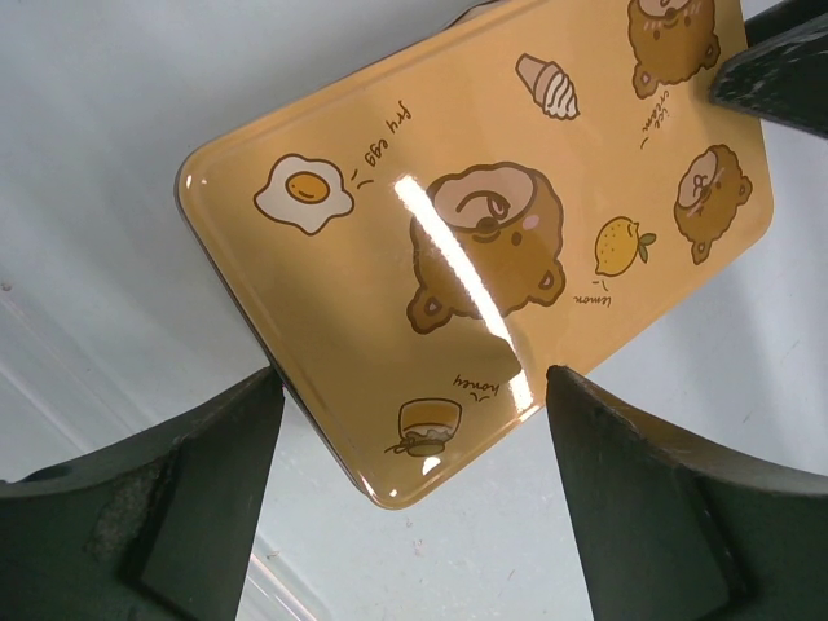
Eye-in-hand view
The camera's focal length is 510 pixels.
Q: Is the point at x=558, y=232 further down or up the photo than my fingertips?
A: In the photo, the point at x=558, y=232 appears further up.
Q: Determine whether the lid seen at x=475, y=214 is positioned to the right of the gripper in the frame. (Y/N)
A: Y
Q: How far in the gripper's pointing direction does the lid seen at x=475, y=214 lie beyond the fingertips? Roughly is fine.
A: Something like 3 centimeters.
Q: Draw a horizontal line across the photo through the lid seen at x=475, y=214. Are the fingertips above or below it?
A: In the photo, the fingertips are below the lid seen at x=475, y=214.
